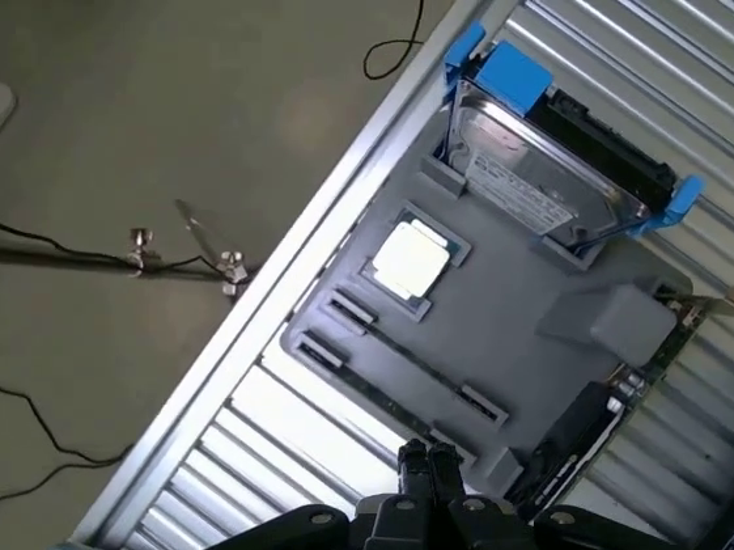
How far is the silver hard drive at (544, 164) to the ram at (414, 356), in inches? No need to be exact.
My estimate is 7 inches.
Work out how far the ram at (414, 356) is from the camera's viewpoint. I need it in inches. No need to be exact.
That's 14 inches.
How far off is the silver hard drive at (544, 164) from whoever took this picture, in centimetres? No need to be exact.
22 centimetres or so.
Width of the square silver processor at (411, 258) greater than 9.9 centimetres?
No.
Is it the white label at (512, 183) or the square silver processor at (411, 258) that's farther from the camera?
The square silver processor lies farther out.
